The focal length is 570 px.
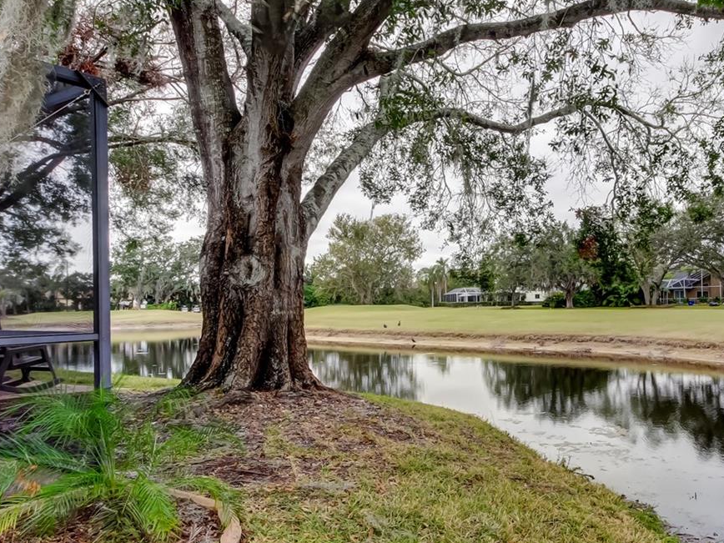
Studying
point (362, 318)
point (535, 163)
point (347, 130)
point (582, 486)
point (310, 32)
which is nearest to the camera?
point (582, 486)

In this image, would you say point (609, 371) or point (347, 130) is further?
point (609, 371)

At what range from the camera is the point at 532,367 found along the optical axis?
1568cm

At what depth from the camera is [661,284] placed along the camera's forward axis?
111ft

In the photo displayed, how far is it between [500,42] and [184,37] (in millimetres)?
3479

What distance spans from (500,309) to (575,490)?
1312 inches

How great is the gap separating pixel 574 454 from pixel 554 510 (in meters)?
3.34

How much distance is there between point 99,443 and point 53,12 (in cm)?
235

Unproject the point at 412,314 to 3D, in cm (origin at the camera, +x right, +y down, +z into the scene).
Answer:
(332, 258, 3466)

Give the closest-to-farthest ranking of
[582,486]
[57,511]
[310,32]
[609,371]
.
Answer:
[57,511] < [582,486] < [310,32] < [609,371]

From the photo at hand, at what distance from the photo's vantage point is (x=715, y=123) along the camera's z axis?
5.62 m

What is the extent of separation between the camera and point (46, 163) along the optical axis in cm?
467

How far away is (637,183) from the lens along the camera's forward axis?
643 centimetres

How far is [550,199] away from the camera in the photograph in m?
7.91

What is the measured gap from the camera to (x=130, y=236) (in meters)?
11.7

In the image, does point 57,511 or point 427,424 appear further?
point 427,424

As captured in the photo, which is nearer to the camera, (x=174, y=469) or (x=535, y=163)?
(x=174, y=469)

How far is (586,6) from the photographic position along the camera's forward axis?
5293 mm

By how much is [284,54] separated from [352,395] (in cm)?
395

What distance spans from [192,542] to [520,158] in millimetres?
6260

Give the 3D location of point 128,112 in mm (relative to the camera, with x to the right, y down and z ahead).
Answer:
(-3486, -2469, 9668)

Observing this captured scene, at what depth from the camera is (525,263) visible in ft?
83.9

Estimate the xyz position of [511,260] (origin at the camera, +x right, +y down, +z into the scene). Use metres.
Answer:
(5.53, -0.39, 20.13)
